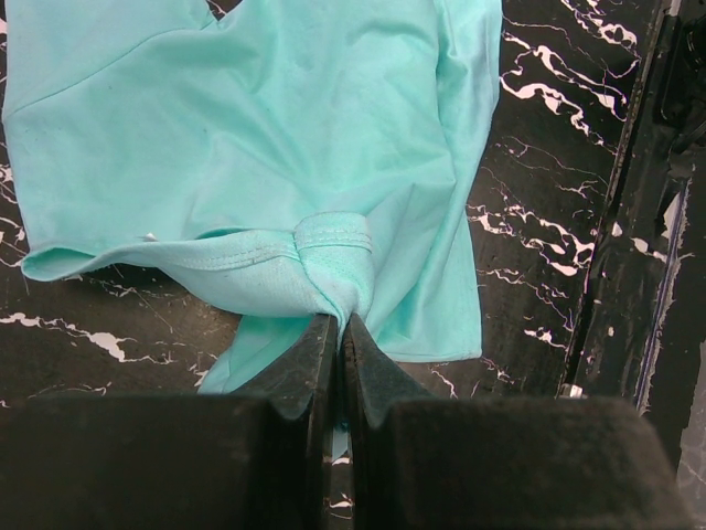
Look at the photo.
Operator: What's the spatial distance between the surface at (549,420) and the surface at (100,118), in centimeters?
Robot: 35.7 cm
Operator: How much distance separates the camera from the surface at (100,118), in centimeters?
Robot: 31.0 cm
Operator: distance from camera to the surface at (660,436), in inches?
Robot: 14.8 in
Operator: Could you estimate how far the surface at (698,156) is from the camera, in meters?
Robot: 0.428 m
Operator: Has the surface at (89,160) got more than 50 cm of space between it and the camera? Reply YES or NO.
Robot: NO
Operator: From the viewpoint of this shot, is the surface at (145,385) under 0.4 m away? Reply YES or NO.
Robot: YES
